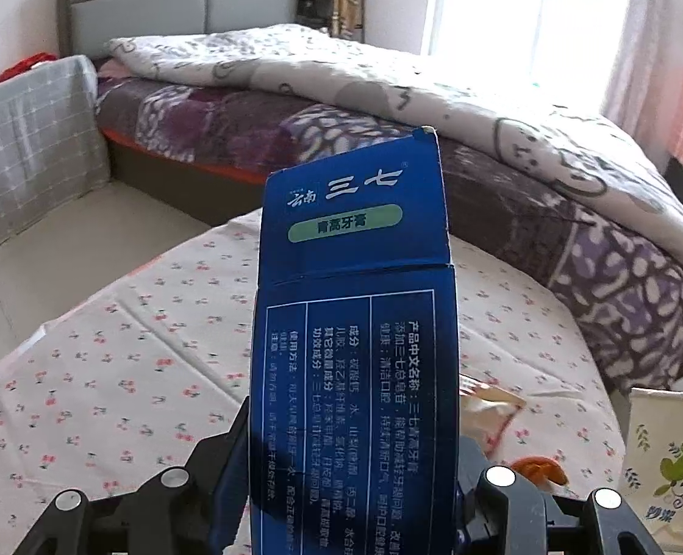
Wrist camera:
Q1. Please tell me the depth of the surface at x=410, y=19 as seen from the camera. Reply in plain English.
A1. Estimated at 217.7 centimetres.

Q2. How far does the surface at x=289, y=252 lie from the point of view of this shot? Reply in plain English.
A2. Estimated at 10.4 centimetres.

Q3. Along the viewing direction, how far away is the surface at x=629, y=154? Reply in plain English.
A3. It's about 81.9 centimetres away.

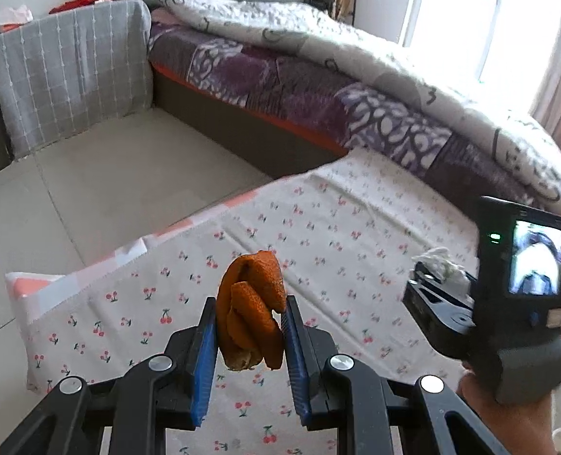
Q4. Please tell me the depth of the surface at x=486, y=359 as seen from the camera. Reply in plain English.
A4. Estimated at 12.7 centimetres.

Q5. How far does the surface at x=217, y=238 lie from the point of view of this shot? Reply in plain English.
A5. Estimated at 37.1 centimetres.

Q6. Along the viewing direction, how far away is the surface at x=460, y=390? Reply in plain English.
A6. It's about 14.2 centimetres away.

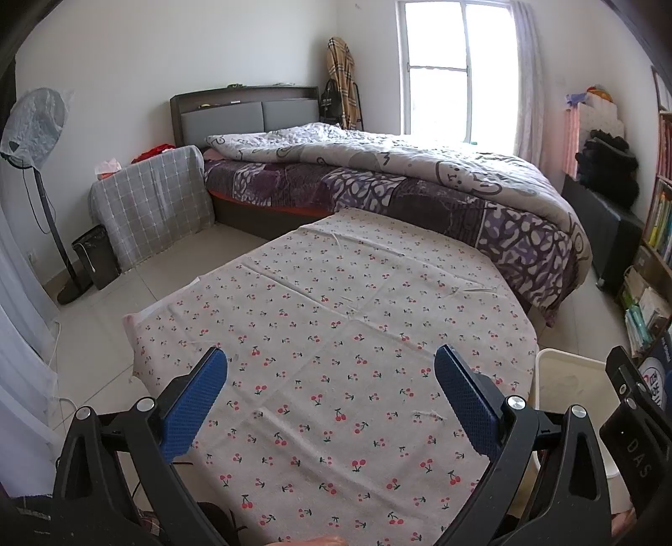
Q7. Please tell me the depth of the surface at x=237, y=446 as seen from the camera. Reply in plain English.
A7. Estimated at 23.8 centimetres.

Q8. How far does the surface at x=360, y=92 lie from the point of view of this shot? Reply in plain English.
A8. Estimated at 239.3 centimetres.

Q9. Along the viewing direction, how far away is the surface at x=263, y=77? Reply in plain English.
A9. It's about 171.3 centimetres away.

